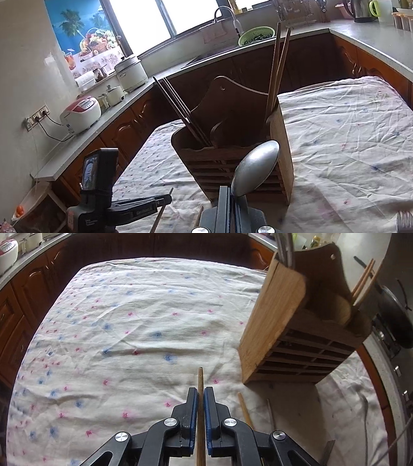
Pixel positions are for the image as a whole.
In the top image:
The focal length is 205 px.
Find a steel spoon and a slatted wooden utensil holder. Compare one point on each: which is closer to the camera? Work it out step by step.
Steel spoon: pixel (255, 168), depth ≈ 10.4 cm
Slatted wooden utensil holder: pixel (225, 143), depth ≈ 25.9 cm
Depths: 10.4 < 25.9
Closer: steel spoon
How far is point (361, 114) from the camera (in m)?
0.37
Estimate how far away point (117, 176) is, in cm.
113.0
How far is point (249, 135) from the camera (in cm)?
28.5
